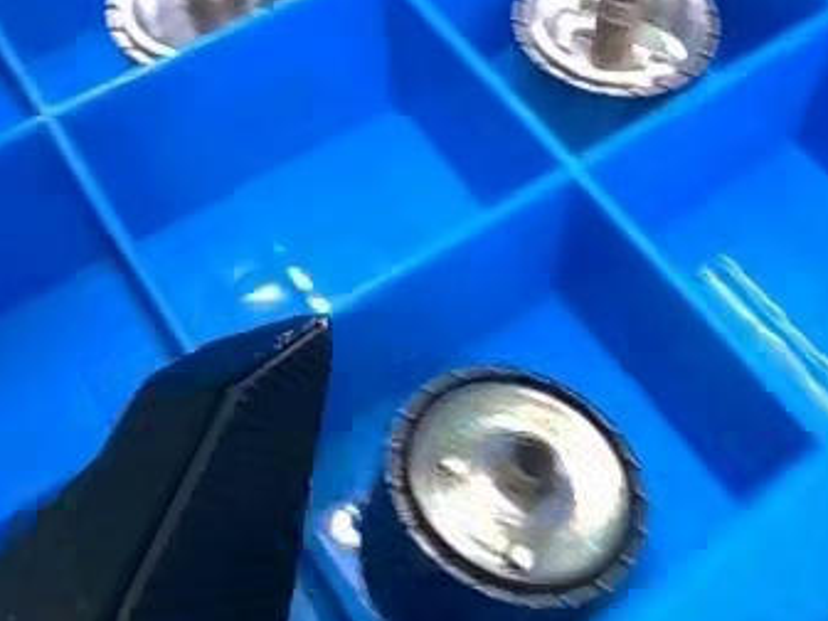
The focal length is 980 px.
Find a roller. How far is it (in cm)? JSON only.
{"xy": [508, 496], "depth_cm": 11.9}
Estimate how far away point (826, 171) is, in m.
0.180
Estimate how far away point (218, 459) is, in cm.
7.1
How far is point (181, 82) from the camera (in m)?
0.147
